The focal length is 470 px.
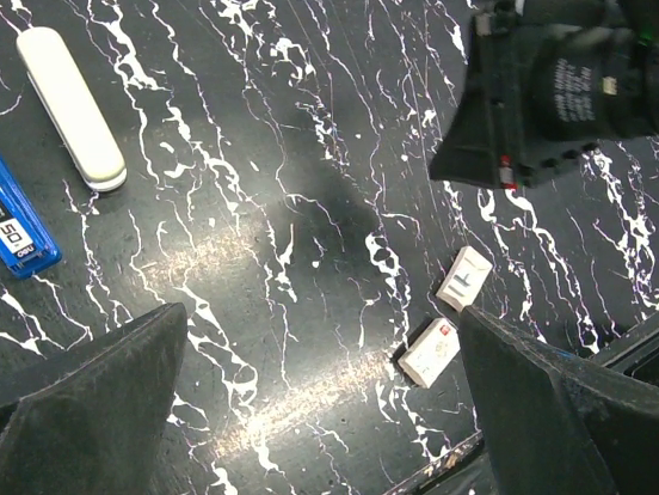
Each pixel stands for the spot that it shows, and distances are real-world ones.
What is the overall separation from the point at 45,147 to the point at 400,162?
0.291 meters

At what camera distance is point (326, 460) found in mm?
365

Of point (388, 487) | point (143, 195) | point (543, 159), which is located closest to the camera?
point (543, 159)

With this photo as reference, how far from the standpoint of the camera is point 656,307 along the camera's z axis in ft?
1.715

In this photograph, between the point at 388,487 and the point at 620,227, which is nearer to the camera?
the point at 388,487

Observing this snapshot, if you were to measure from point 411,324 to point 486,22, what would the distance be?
253 mm

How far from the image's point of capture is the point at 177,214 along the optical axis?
1.185ft

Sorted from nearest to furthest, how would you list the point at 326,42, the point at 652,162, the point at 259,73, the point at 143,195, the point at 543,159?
the point at 543,159
the point at 143,195
the point at 259,73
the point at 326,42
the point at 652,162

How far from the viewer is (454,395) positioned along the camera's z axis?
0.415m

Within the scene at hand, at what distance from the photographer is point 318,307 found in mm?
387

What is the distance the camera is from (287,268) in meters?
0.383

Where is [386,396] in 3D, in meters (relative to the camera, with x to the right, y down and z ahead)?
(0.048, 0.126, 0.393)

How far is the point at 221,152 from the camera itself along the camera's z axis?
0.382 meters

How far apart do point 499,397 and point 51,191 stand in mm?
335

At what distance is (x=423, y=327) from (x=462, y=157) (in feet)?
0.554

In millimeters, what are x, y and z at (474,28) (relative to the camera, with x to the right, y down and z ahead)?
(79, -119, 256)

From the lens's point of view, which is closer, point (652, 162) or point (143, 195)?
point (143, 195)

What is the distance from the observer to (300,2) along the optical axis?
0.434 meters

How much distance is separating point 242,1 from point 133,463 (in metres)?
0.406

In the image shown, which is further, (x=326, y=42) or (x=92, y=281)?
(x=326, y=42)

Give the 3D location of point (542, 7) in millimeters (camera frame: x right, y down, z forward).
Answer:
(107, -120, 235)

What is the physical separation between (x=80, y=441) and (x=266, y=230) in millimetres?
300

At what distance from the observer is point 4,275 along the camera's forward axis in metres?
0.314
